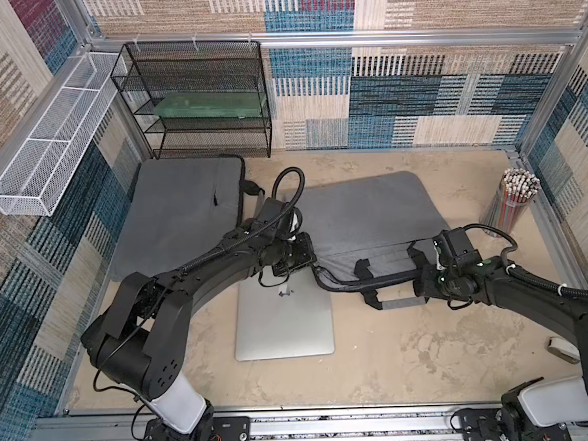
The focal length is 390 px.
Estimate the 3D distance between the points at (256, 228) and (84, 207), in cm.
49.6
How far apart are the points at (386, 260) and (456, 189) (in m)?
0.351
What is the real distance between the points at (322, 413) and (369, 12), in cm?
88.5
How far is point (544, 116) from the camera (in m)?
1.160
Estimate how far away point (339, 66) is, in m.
1.043
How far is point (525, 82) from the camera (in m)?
1.098
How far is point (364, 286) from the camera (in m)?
0.916
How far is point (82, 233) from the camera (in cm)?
93.2
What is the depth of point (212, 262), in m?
0.575
